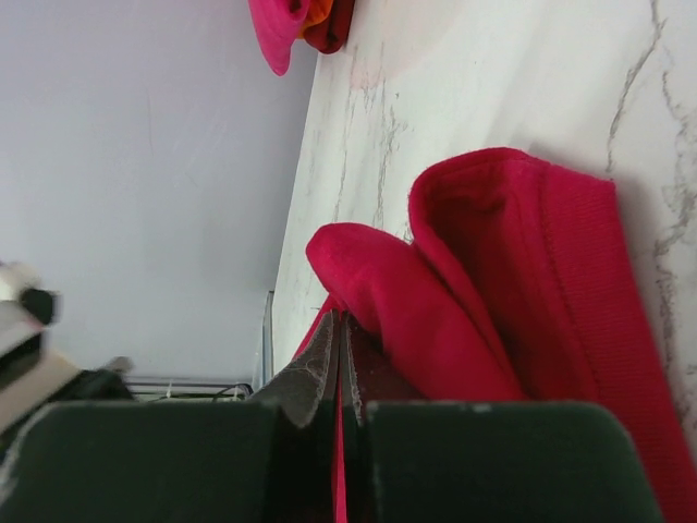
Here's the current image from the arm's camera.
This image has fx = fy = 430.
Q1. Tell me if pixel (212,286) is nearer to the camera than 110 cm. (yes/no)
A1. yes

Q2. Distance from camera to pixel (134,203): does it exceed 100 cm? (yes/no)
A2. no

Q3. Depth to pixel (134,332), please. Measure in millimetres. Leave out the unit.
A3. 825

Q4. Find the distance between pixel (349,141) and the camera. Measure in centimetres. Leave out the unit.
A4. 32.8

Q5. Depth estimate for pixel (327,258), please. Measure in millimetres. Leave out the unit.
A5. 129

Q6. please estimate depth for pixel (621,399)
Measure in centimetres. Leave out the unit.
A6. 8.2

